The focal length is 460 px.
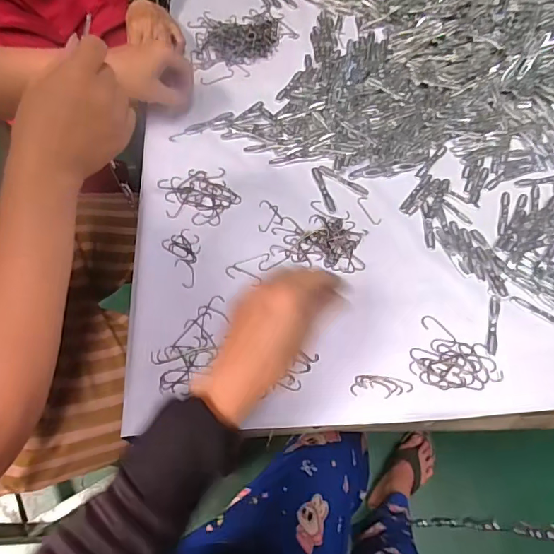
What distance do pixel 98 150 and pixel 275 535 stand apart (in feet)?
1.349

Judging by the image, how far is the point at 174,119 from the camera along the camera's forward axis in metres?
0.593

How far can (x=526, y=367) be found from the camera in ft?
1.522

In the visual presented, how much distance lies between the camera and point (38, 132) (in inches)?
13.13

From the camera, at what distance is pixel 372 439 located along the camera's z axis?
1144 mm

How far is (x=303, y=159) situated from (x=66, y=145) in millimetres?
302

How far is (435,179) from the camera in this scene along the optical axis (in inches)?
22.10

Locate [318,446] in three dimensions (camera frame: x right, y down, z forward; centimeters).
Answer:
(5.4, 22.1, 59.2)

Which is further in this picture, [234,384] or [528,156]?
[528,156]

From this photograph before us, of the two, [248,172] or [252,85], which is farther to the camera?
[252,85]

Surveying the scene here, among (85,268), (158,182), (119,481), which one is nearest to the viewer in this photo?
(119,481)

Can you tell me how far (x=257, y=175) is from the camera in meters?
0.560

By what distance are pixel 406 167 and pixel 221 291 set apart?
0.284 m

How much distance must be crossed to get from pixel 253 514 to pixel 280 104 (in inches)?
19.97

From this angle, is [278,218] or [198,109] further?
[198,109]

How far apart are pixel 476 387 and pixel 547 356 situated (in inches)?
3.66

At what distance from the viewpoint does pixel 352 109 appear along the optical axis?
0.605m

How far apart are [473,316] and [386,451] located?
764 millimetres

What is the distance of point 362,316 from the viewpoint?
482 mm

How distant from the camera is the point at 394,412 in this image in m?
0.437

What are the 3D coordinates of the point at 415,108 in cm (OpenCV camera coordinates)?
(18.4, -22.5, 60.7)

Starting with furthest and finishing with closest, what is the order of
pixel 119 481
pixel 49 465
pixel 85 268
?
1. pixel 85 268
2. pixel 49 465
3. pixel 119 481

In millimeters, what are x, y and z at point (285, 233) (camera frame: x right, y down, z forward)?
(10, -50, 523)
